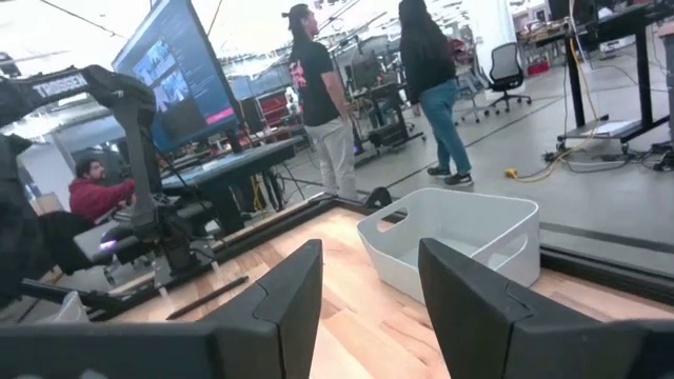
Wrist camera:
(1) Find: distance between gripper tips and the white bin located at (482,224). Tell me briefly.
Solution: The gap from the gripper tips to the white bin located at (482,224) is around 36.8cm.
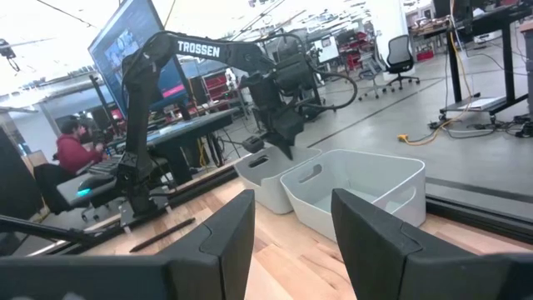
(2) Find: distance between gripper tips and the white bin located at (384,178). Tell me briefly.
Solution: The gap from the gripper tips to the white bin located at (384,178) is around 36.5cm.
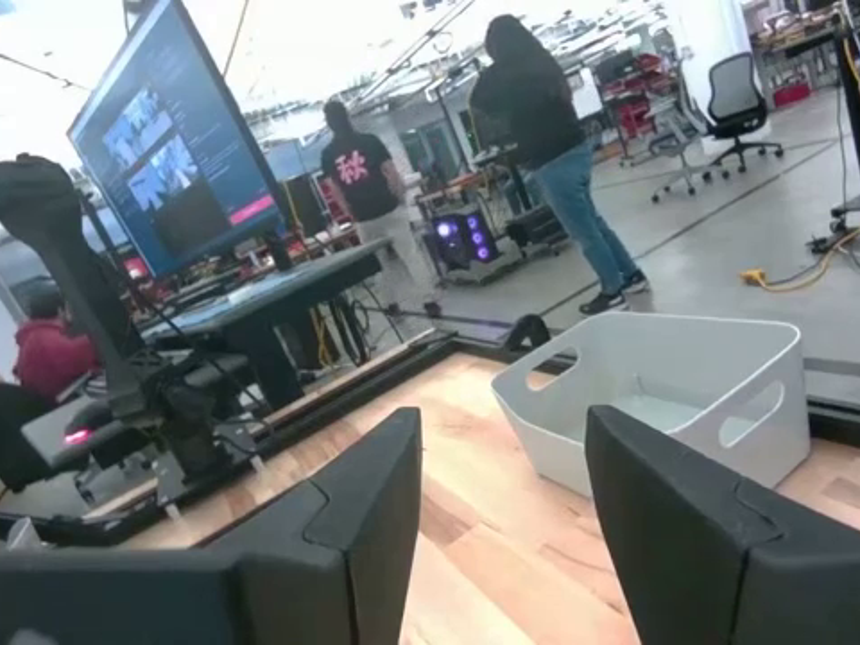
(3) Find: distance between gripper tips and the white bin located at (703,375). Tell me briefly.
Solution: The gap from the gripper tips to the white bin located at (703,375) is around 37.6cm.
